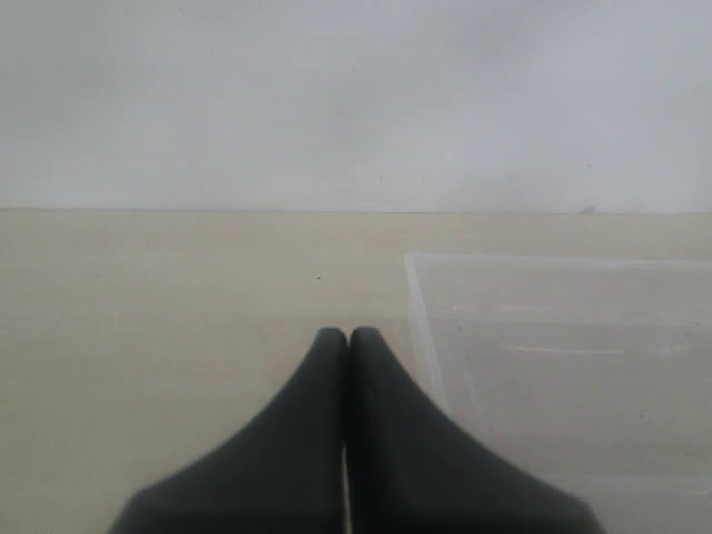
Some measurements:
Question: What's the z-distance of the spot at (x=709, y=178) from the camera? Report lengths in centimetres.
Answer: It's 68.4 centimetres away.

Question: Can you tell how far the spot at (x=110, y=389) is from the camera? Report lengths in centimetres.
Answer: Estimated at 40.3 centimetres.

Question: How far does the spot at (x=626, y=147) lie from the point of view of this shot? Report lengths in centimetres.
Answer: It's 65.8 centimetres away.

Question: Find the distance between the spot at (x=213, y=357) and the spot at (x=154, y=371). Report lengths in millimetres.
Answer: approx 44 millimetres

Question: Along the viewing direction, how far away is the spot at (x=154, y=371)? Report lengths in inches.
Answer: 16.6 inches from the camera.

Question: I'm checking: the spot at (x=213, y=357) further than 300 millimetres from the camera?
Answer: yep

